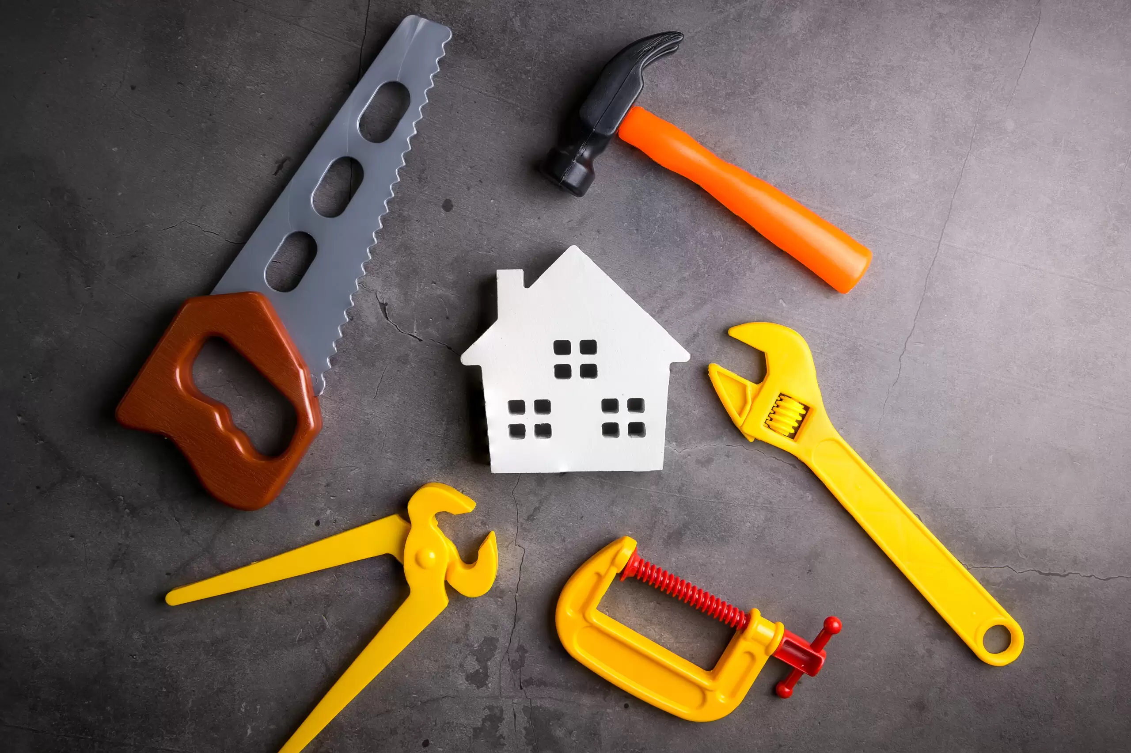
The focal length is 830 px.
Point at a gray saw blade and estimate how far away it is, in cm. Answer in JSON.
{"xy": [361, 213], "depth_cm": 43.1}
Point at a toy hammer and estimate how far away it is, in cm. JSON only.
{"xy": [696, 167], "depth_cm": 42.7}
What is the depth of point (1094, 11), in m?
0.455
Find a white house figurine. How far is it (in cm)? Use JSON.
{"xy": [574, 374], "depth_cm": 43.5}
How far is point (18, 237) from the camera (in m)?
0.435
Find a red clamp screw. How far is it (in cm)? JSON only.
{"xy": [685, 590], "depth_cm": 43.2}
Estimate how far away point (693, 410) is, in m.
0.453
